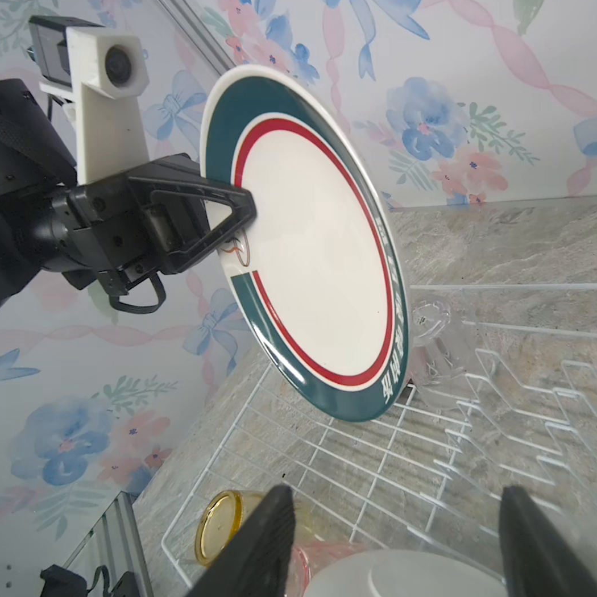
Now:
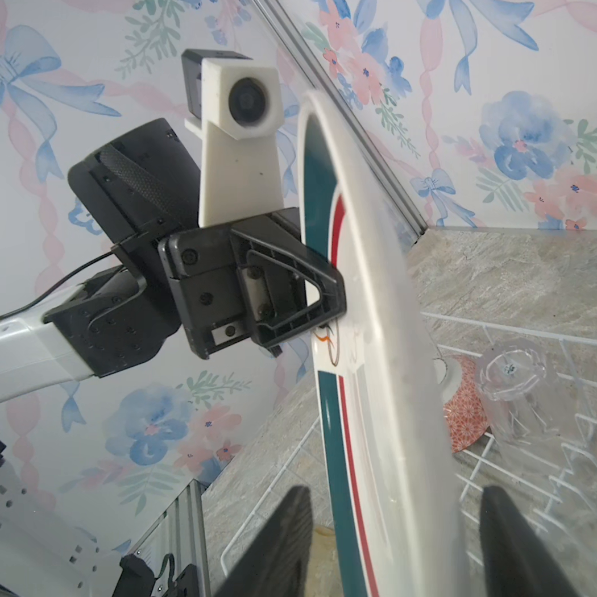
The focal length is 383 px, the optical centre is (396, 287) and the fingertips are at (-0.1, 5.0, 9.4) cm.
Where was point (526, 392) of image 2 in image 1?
[435, 336]
